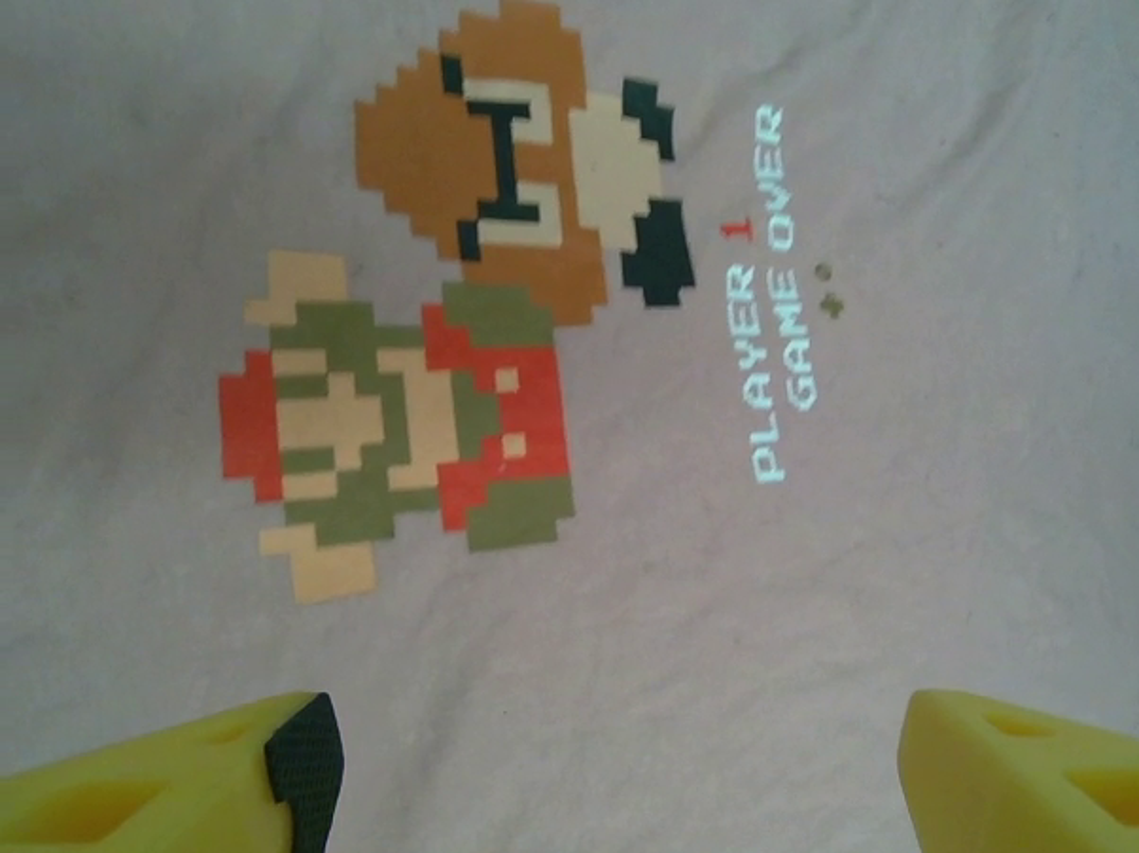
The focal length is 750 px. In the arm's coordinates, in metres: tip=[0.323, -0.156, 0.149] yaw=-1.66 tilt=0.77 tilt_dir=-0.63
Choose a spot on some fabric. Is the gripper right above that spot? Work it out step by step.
Fabric: at (901, 458)
Spot straight below the gripper: (415, 657)
Offset right in the image ≈ 0.188 m
Offset up in the image ≈ 0.069 m
Image right, in the arm's axes = (cos(yaw), sin(yaw)) = (cos(-1.66), sin(-1.66)) = (-0.089, -0.996)
Image up, in the arm's axes = (-sin(yaw), cos(yaw)) = (0.996, -0.089)
Move = offset right × image right + offset up × image up = 0.188 × (-0.089, -0.996) + 0.069 × (0.996, -0.089) = (0.052, -0.193) m
Goal = tip + move = (0.323, -0.156) + (0.052, -0.193) = (0.375, -0.349) m
Distance to move = √(0.052² + (-0.193)²) = 0.200 m
Lined up (within 0.02 m)? 0.200 ≥ 0.02, so no
